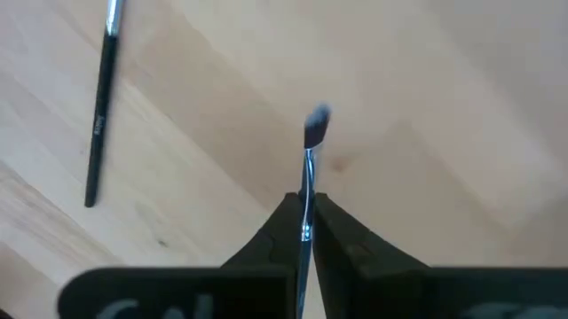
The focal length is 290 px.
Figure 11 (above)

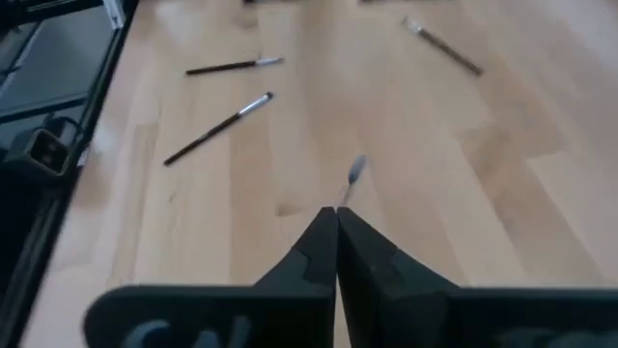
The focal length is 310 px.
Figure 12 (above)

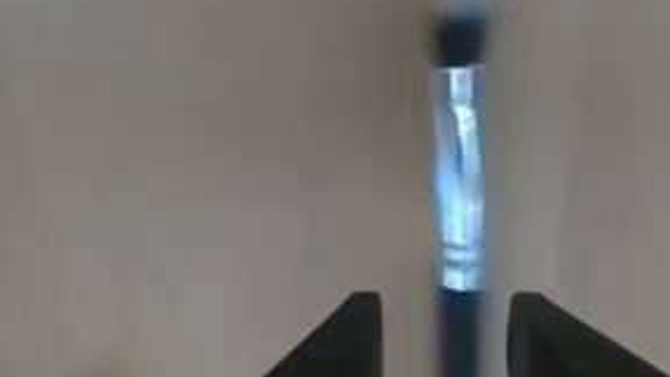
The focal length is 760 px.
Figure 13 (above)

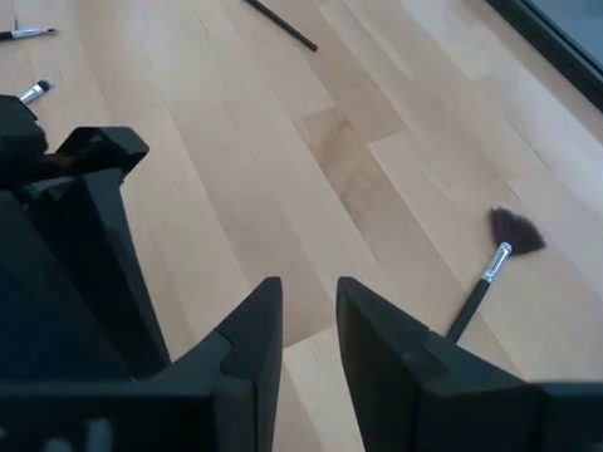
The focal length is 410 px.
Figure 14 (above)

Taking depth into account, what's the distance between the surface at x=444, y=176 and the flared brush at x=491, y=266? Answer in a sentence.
The distance from the surface at x=444, y=176 to the flared brush at x=491, y=266 is 8.2 centimeters.
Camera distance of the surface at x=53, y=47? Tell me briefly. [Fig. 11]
The surface at x=53, y=47 sits 17.4 centimeters from the camera.
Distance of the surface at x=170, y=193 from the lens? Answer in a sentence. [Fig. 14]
Measured from the camera, the surface at x=170, y=193 is 30.2 centimeters away.
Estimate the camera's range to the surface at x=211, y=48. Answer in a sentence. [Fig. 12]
From the look of it, the surface at x=211, y=48 is 46.9 centimeters from the camera.
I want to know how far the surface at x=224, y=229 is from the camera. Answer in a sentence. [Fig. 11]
Relative to the camera, the surface at x=224, y=229 sits at a depth of 19.0 centimeters.
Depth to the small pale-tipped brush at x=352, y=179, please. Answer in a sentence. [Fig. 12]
The range from the camera to the small pale-tipped brush at x=352, y=179 is 30.2 centimeters.
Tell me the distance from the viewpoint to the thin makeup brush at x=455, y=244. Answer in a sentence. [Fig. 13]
Looking through the camera, the thin makeup brush at x=455, y=244 is about 14.1 centimeters away.
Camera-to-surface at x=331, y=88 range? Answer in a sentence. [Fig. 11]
The surface at x=331, y=88 has a depth from the camera of 17.2 centimeters.
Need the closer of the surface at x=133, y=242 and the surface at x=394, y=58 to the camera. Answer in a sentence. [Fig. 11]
Out of the surface at x=133, y=242 and the surface at x=394, y=58, closest to the camera is the surface at x=394, y=58.
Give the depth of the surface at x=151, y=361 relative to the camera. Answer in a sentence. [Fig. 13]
In camera coordinates, the surface at x=151, y=361 has a depth of 14.2 centimeters.
